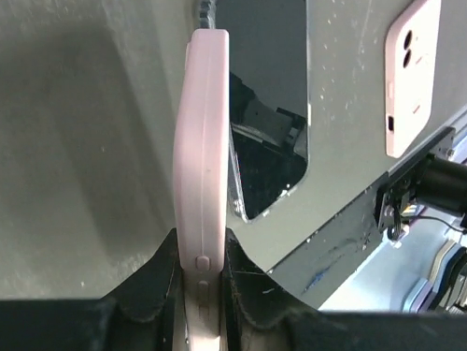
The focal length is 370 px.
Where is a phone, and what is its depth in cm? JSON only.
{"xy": [411, 42], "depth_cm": 31.2}
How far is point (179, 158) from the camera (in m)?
0.078
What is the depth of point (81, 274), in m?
0.185
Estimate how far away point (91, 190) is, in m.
0.171
